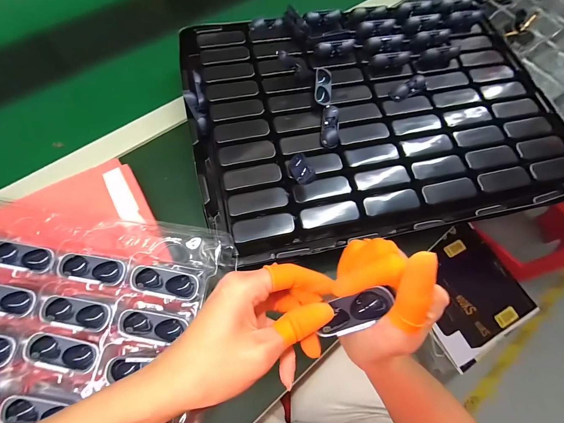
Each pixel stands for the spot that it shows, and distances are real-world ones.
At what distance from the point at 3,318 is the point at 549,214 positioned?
1.624 metres

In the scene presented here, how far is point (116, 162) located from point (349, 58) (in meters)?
0.341

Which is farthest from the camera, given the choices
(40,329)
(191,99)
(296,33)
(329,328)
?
(296,33)

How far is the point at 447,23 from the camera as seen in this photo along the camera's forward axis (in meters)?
0.423

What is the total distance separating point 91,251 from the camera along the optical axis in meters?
0.265

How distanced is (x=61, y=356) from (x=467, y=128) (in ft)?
1.617

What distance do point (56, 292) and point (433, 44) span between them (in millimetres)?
544

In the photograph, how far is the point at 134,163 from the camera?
0.363m

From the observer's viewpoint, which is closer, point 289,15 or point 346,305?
point 346,305

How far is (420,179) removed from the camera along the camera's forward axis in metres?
0.324

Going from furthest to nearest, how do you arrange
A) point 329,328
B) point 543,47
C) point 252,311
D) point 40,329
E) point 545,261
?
point 545,261
point 543,47
point 40,329
point 329,328
point 252,311

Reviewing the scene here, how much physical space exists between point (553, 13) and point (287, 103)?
583mm

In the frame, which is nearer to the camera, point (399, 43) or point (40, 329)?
point (40, 329)

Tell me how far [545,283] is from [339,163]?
1519mm

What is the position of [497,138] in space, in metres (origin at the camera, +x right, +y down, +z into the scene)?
(0.273, -0.093, 0.356)

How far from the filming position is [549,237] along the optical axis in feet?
3.938

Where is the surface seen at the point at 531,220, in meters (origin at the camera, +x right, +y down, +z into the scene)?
(1.052, 0.037, 1.182)

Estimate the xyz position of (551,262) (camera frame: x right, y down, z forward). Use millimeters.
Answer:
(1005, 191, 1041)

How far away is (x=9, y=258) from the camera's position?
258mm

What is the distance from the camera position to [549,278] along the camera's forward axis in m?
1.242

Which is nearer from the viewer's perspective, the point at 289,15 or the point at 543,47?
the point at 289,15

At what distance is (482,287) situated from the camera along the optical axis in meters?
0.900

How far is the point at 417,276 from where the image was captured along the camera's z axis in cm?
15.3
